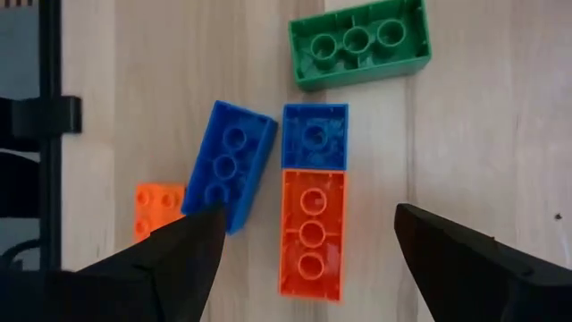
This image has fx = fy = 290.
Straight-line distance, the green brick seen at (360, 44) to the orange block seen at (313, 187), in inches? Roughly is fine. 3
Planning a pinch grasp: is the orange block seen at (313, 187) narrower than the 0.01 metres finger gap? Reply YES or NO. NO.
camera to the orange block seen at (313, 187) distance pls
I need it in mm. 145
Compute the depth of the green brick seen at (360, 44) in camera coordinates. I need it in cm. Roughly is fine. 14
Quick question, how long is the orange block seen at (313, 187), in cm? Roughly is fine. 6
